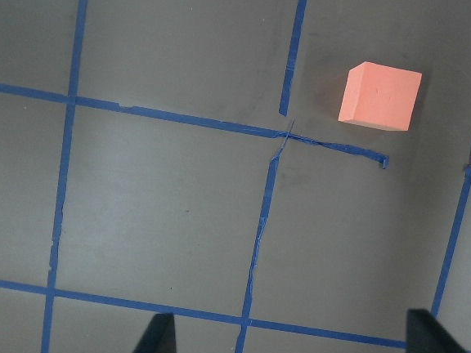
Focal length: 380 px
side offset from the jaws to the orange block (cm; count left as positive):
-10.8
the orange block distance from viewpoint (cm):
38.7
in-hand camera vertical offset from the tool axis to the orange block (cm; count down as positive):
-12.1
